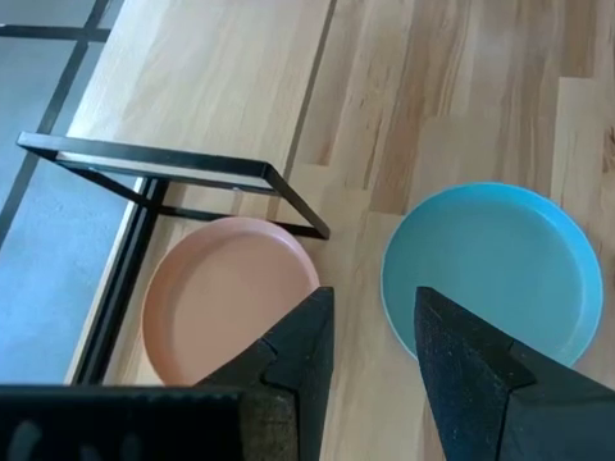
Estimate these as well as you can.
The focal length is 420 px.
(1) Depth reading at pixel (604, 173)?
(a) 27 inches
(b) 8 inches
(c) 15 inches
(d) 51 inches
Solution: (c)
(2) Give the 3D distance separating the grey-teal plate located at (492, 277) and pixel (163, 113).
(a) 12 inches
(b) 21 inches
Solution: (a)
(3) Measure the straight-line distance from pixel (329, 151) to pixel (57, 96).
(a) 136 inches
(b) 74 inches
Solution: (b)
(4) Which is at less depth: pixel (57, 96) or the peach plate located at (227, 295)?
(a) the peach plate located at (227, 295)
(b) pixel (57, 96)
Solution: (a)
(5) Which is closer to where the photo was taken from, pixel (329, 151) or the grey-teal plate located at (492, 277)?
(a) the grey-teal plate located at (492, 277)
(b) pixel (329, 151)
Solution: (a)
